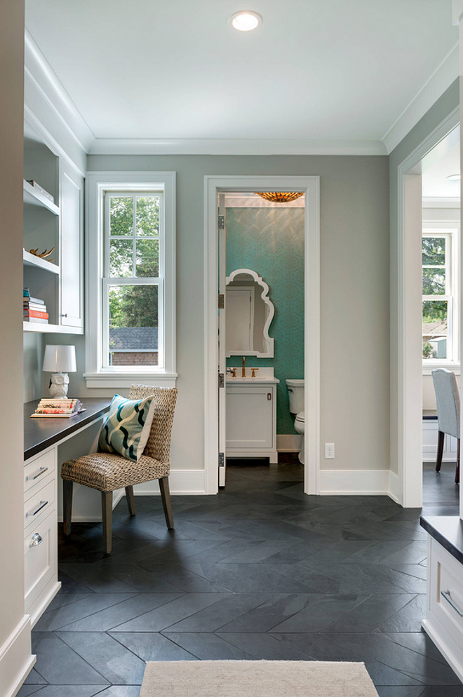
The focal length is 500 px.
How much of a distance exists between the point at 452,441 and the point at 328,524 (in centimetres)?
245

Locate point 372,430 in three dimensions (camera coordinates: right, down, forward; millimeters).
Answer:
(1132, 660, 3977)

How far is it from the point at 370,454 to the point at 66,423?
2.44 meters

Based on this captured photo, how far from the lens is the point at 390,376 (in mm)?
3967

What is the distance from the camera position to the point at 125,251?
13.2 feet

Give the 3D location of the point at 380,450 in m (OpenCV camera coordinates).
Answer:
(1.20, 0.82, 3.98)

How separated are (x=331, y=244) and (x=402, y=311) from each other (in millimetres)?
783

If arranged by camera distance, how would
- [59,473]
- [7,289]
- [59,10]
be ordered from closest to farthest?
[7,289]
[59,10]
[59,473]

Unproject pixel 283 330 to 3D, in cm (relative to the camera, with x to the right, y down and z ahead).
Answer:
(57, -20, 548)

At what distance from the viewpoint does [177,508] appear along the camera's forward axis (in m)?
3.62

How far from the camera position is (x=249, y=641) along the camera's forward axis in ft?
6.46

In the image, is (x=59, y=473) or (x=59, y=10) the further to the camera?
(x=59, y=473)

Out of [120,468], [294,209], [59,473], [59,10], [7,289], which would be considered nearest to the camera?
[7,289]

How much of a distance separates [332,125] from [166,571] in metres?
3.18

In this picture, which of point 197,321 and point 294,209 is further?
point 294,209

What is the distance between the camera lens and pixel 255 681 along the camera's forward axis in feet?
5.63

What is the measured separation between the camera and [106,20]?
244cm

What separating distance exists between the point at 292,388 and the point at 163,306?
6.24 feet

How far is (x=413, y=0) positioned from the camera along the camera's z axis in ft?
7.51

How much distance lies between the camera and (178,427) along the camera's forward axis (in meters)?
3.96

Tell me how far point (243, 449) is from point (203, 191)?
8.43ft

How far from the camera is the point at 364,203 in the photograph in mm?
3975

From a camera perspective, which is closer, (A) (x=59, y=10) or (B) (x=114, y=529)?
(A) (x=59, y=10)
